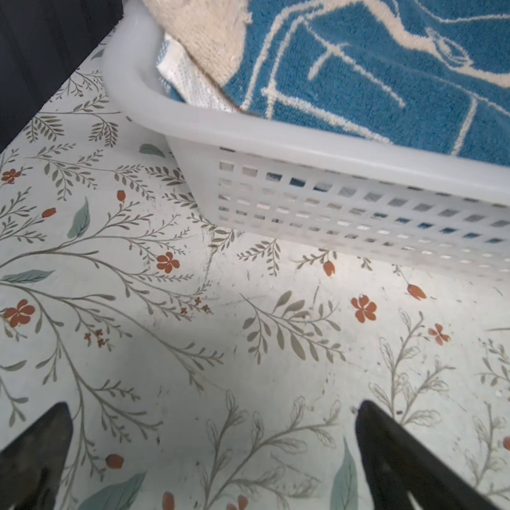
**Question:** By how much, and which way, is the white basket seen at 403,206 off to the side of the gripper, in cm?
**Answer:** 8.7 cm right.

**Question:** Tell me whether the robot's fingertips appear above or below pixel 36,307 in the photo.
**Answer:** Below.

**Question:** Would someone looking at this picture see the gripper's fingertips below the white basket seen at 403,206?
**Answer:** Yes.

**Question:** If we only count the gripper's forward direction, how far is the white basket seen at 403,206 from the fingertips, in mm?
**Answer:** 61 mm.

